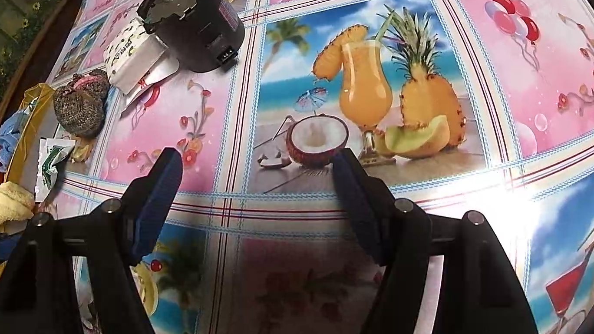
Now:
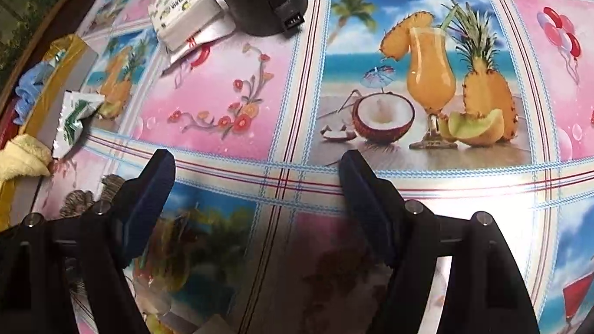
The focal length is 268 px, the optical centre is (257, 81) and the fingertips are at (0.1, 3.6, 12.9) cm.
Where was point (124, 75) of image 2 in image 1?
[90, 120]
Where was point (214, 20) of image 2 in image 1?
[160, 60]
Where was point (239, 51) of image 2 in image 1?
[184, 88]
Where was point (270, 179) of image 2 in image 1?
[216, 209]
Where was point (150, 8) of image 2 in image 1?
[105, 55]
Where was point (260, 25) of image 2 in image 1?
[200, 61]
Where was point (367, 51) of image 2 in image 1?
[300, 75]
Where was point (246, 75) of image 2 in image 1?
[190, 111]
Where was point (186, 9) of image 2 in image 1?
[133, 54]
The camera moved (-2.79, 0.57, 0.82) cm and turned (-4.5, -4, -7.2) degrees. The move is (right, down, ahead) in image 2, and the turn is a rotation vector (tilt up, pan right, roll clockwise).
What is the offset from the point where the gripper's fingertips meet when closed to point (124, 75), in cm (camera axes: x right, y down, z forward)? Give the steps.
Same point in image 1: (90, 120)
Lens distortion: too large to triangulate
Estimated depth ≈ 25.0 cm
Right of the camera ≈ -13.6 cm
Down from the camera ≈ -0.6 cm
From the fingertips = (right, down, depth) - fingertips = (-13.6, -0.6, 25.0) - (0.1, 3.6, 12.9) = (-13.7, -4.2, 12.1) cm
Would the fingertips close on that exact spot? no
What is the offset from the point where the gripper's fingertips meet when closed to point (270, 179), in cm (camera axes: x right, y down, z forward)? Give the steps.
Same point in image 1: (216, 209)
Lens distortion: too large to triangulate
Estimated depth ≈ 13.3 cm
Right of the camera ≈ 0.7 cm
Down from the camera ≈ 5.1 cm
From the fingertips = (right, down, depth) - fingertips = (0.7, 5.1, 13.3) - (0.1, 3.6, 12.9) = (0.6, 1.5, 0.4) cm
Would the fingertips close on that exact spot? maybe
